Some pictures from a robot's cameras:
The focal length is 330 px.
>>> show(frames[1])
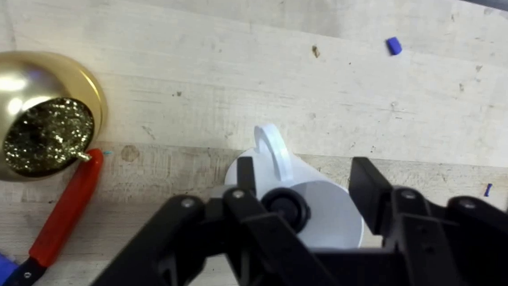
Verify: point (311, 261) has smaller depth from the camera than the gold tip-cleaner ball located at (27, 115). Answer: yes
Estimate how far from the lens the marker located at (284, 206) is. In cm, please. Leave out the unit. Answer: 15.8
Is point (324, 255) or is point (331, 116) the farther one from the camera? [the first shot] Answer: point (331, 116)
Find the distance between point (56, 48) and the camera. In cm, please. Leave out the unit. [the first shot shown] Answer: 20.0
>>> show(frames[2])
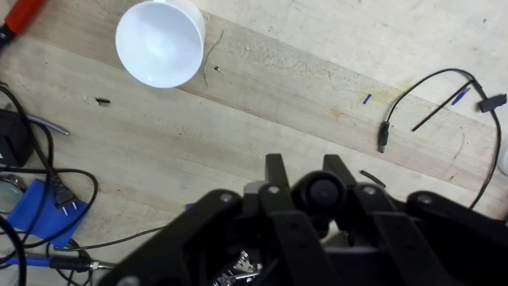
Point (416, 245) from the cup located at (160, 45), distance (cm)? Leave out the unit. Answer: 25.3
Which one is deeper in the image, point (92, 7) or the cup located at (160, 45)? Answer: point (92, 7)
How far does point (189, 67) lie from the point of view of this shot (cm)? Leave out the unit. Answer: 28.6
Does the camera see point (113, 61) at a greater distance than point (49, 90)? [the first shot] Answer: yes
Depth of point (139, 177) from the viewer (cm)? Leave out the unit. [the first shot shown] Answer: 23.5
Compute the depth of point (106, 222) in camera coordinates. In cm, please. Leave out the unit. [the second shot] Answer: 47.9
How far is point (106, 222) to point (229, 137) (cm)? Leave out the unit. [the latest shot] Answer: 23.1
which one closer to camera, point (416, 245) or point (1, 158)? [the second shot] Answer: point (416, 245)
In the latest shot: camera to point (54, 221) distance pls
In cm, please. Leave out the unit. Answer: 44.4
